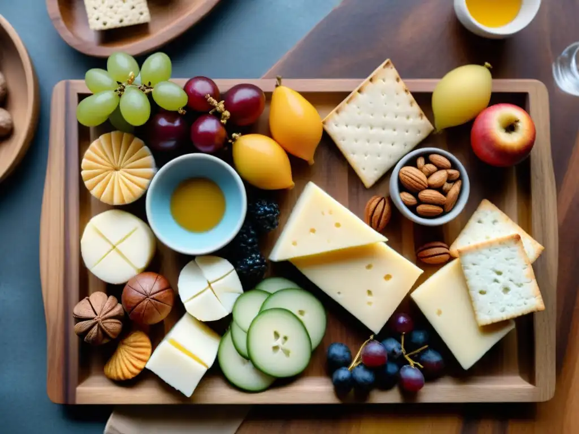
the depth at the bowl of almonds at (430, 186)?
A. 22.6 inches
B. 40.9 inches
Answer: A
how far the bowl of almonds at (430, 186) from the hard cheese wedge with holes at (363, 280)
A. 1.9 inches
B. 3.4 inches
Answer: B
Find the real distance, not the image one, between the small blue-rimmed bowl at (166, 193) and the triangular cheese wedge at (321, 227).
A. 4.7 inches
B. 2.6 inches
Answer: A
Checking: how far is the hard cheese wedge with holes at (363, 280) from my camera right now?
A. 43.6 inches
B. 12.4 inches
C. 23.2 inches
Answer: C
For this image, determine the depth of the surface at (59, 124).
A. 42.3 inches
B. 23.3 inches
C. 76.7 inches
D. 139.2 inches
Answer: B
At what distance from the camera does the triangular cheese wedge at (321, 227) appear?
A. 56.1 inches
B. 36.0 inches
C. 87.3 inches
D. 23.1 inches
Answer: D
